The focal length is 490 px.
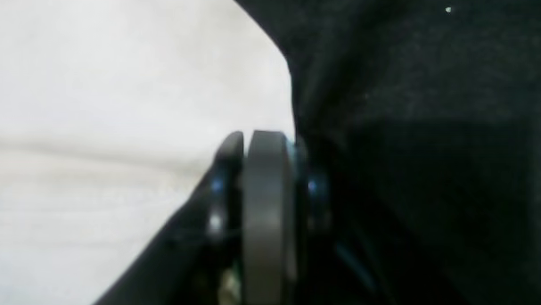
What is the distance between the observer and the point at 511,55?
113 millimetres

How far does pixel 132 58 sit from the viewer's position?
0.409 feet

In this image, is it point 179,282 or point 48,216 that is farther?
point 48,216

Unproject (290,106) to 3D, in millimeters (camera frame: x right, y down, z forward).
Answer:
(5, -10, 116)

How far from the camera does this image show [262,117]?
11.8cm

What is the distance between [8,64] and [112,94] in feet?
0.123

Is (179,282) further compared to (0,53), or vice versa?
(0,53)

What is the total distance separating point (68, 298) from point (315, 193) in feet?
0.272

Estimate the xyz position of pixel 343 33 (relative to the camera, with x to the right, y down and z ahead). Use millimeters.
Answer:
(17, -28, 120)

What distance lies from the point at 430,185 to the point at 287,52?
4.7cm

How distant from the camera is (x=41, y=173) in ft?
0.429

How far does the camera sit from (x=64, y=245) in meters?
0.133

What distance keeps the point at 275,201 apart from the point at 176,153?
0.043 m

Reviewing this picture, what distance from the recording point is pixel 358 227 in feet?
0.278

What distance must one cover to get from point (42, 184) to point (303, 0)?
0.271 ft

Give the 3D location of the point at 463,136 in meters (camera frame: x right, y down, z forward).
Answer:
(0.046, -0.004, 0.117)

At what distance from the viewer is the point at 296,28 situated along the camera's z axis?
121mm

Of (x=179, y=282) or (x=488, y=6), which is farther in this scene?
(x=488, y=6)

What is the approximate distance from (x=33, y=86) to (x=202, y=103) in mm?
50

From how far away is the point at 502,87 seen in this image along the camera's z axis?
114 mm

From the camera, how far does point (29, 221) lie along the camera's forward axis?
0.134 m
